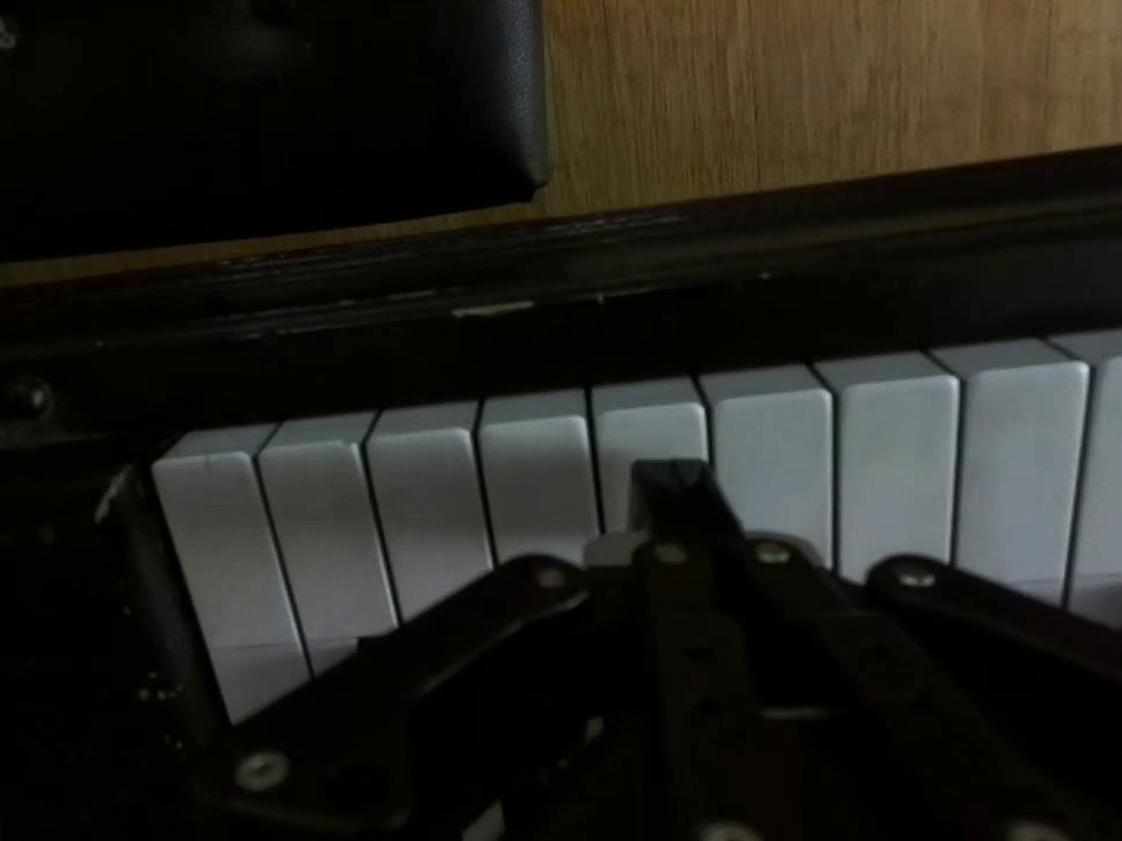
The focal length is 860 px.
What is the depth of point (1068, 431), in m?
0.165
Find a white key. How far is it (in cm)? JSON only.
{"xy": [648, 432], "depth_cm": 16.9}
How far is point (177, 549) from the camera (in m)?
0.183
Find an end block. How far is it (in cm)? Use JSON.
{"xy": [12, 562], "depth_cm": 17.3}
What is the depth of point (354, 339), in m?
0.183
